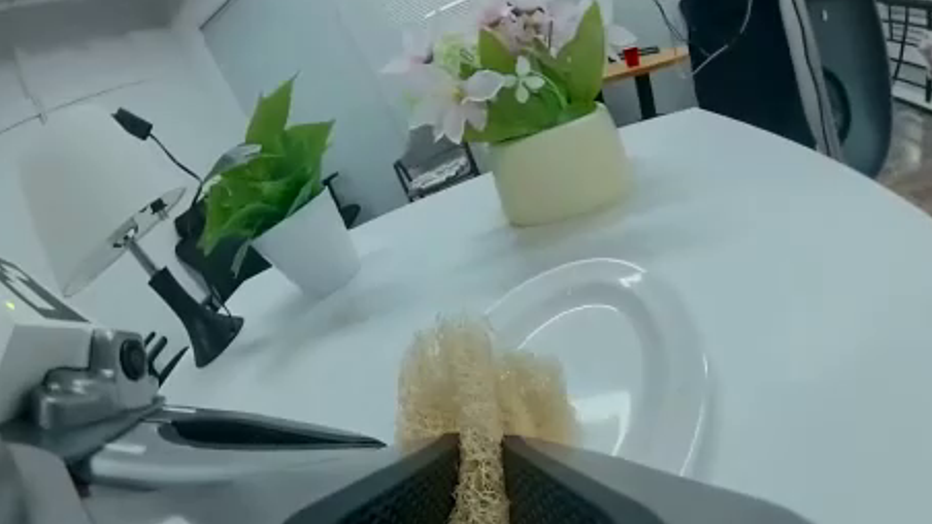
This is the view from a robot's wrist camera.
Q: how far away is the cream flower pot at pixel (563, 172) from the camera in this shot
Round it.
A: around 24 cm
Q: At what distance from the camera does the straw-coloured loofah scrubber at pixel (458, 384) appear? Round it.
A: around 11 cm
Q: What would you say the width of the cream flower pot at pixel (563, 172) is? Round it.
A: around 7 cm
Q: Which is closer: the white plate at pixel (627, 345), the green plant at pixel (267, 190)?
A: the white plate
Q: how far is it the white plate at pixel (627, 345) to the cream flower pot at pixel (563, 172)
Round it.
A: around 15 cm
